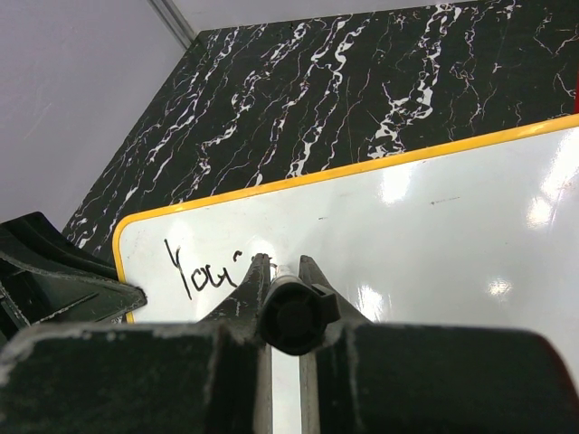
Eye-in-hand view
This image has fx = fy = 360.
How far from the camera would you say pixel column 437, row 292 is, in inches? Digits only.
7.6
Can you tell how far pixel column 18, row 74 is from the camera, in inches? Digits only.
21.3
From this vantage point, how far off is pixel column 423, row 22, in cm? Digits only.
50.2
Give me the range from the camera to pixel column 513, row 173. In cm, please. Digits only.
17.6
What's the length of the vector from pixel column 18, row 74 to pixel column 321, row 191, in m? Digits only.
0.589
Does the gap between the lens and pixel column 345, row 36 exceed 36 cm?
Yep
